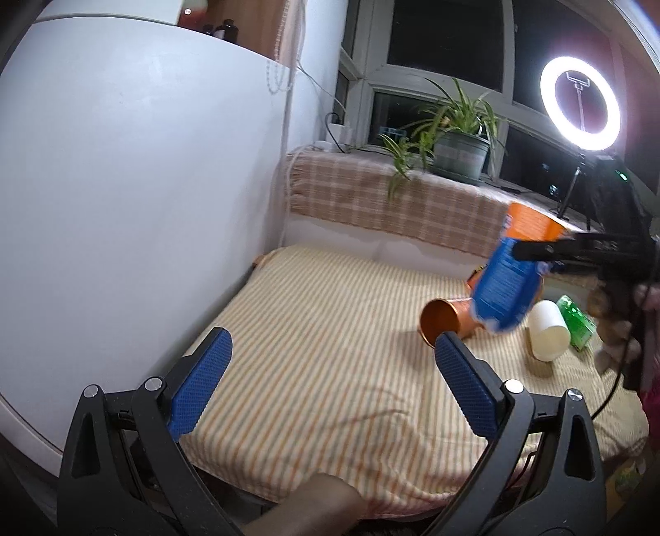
Prompt: Given 20cm, is the striped mattress at pixel (330, 329) nearer the camera than that? Write 1 for yes and 0 for no.
Response: 0

Prompt: The checked-cloth ledge at pixel (392, 206) is how far from the camera?
Response: 48.5cm

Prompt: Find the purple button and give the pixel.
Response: not in view

